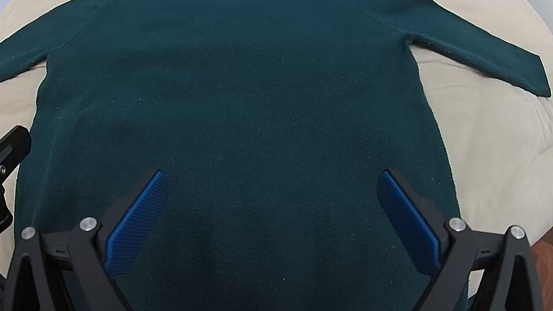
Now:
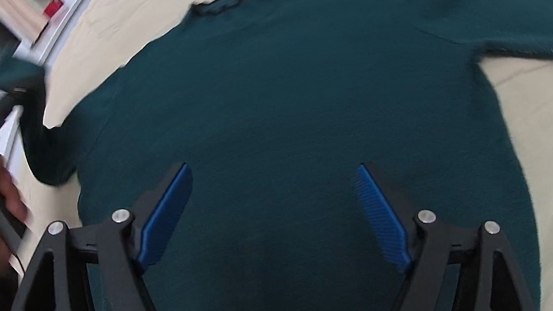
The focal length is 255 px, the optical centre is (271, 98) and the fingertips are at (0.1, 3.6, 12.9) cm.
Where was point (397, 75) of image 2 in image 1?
[347, 35]
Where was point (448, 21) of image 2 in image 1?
[391, 18]
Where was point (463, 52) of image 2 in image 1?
[397, 35]
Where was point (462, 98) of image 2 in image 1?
[391, 59]
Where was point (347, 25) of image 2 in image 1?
out of view
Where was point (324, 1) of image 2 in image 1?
out of view
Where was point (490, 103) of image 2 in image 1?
[411, 69]
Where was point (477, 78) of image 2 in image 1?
[405, 52]
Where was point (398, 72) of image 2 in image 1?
[349, 33]
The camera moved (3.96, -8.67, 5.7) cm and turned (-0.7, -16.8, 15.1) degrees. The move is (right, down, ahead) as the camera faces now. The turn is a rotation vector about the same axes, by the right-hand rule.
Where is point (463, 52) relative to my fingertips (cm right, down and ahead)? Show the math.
In image 1: (397, 35)
Lens distortion: too large to triangulate
Depth by eye: about 16.5 cm
Right of the camera: about 16.0 cm
Down from the camera: about -3.8 cm
From the fingertips = (right, down, depth) - fingertips = (16.0, -3.8, 16.5) - (0.1, 3.6, 12.9) = (15.9, -7.4, 3.6) cm
If I closed now, would that point be between the fingertips? no
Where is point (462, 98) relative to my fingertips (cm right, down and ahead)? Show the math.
In image 1: (391, 59)
Lens distortion: too large to triangulate
Depth by eye: about 14.9 cm
Right of the camera: about 14.0 cm
Down from the camera: about 0.0 cm
From the fingertips = (right, down, depth) - fingertips = (14.0, 0.0, 14.9) - (0.1, 3.6, 12.9) = (13.9, -3.6, 2.0) cm
If I closed now, would that point be between the fingertips? no
